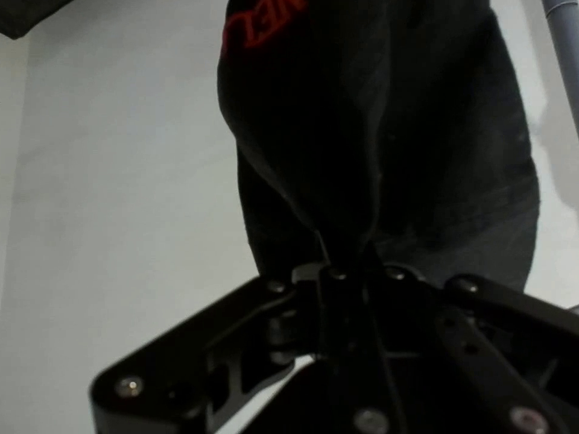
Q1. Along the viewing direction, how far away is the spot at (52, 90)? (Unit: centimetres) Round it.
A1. 120

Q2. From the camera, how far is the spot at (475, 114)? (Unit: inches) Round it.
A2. 7

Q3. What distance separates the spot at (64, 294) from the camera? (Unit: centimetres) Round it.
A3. 102

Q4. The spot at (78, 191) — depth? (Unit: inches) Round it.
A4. 42

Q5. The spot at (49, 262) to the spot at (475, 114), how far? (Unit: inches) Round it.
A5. 44

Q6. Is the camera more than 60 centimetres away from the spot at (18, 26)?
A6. Yes.

